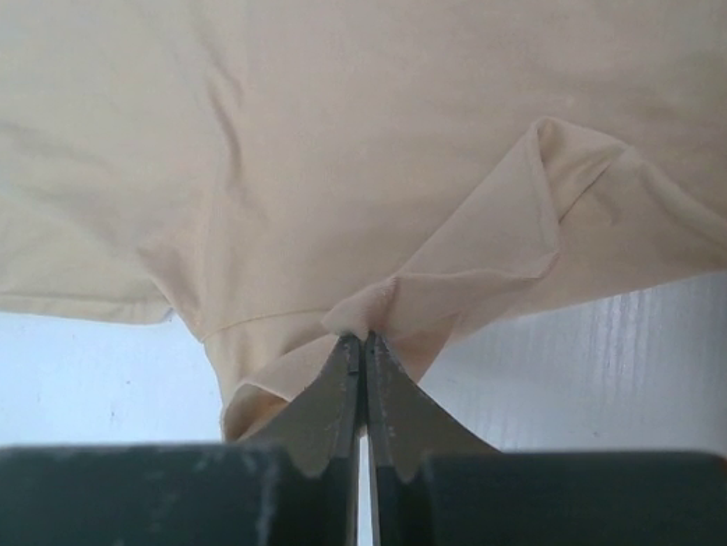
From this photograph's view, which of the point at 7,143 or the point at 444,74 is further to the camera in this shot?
the point at 7,143

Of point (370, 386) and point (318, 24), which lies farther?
point (318, 24)

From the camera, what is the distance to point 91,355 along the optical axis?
306 mm

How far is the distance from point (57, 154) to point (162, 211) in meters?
0.086

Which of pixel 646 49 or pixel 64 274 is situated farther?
pixel 64 274

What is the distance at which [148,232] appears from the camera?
0.970ft

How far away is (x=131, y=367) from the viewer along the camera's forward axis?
0.296m

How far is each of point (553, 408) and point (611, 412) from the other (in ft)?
0.073

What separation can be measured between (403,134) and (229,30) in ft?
0.374

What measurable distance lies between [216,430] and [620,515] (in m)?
0.269

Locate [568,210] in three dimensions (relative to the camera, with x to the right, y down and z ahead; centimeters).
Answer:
(8.2, -2.5, 21.8)

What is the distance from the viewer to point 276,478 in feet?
0.118

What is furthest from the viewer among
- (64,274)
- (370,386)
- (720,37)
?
(64,274)

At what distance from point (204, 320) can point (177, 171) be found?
81mm

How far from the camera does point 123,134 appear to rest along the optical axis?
0.999 ft

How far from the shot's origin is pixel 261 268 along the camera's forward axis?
0.271 meters

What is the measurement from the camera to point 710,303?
0.667 feet

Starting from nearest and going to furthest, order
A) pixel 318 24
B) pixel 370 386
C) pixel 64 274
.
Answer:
pixel 370 386 → pixel 318 24 → pixel 64 274

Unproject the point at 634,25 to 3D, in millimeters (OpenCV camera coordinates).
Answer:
(109, -100, 219)

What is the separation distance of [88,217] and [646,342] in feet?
0.956

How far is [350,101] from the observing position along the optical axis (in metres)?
0.259

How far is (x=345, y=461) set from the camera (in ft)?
0.228

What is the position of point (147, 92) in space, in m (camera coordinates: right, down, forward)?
(-0.119, -0.099, 0.300)
